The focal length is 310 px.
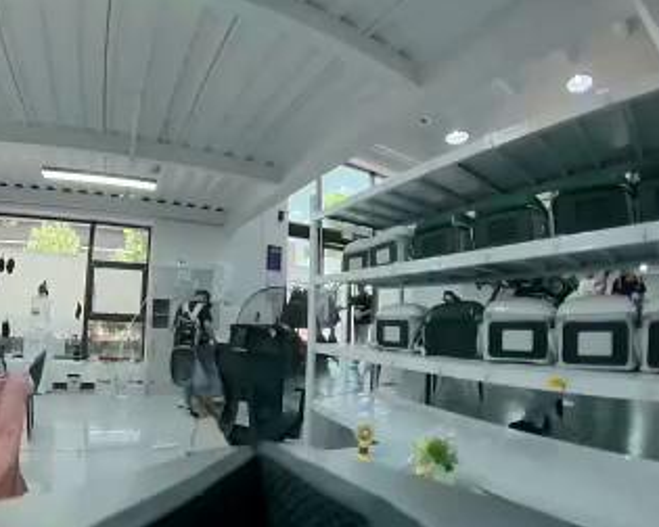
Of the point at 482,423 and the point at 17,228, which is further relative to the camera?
the point at 17,228

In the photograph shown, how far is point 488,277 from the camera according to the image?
1.703 metres

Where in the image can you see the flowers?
[436,456]

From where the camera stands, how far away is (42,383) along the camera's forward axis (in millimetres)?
2901

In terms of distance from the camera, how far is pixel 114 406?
2.963 m

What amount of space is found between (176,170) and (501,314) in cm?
351.4

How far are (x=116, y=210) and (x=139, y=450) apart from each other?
10.868ft

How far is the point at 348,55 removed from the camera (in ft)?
5.631

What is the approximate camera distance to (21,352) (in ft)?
9.299

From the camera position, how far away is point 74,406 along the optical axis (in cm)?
271.1

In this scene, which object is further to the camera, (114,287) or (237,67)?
(114,287)

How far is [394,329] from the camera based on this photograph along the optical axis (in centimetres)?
164.1

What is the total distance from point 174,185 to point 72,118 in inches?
68.29

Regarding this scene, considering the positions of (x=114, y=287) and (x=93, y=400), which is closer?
(x=93, y=400)

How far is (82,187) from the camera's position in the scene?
338.5cm

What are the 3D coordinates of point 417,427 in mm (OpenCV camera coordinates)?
(468, 810, 1490)

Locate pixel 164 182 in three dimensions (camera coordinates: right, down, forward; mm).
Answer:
(-2082, -1082, 3656)

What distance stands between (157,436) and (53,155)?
317.9 cm
